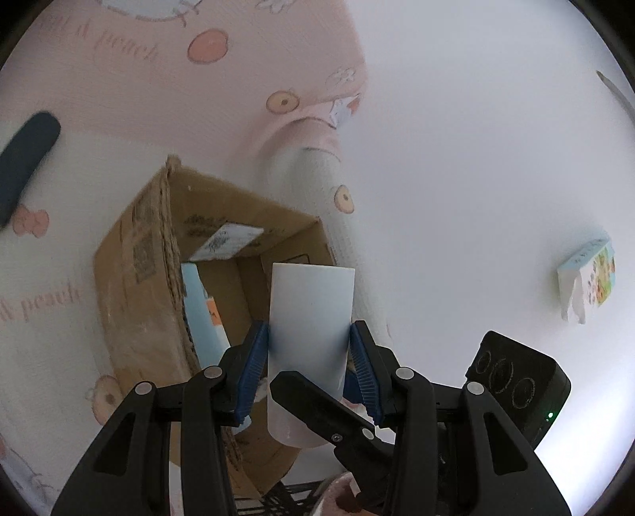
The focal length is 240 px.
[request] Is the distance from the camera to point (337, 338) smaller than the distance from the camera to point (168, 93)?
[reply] yes
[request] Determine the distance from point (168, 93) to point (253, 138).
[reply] 19.8 centimeters
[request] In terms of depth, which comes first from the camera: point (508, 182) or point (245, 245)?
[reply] point (245, 245)
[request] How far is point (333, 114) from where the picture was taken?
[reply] 44.9 centimeters
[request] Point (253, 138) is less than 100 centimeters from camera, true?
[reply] yes
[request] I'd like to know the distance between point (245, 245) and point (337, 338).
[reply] 25.2 centimeters
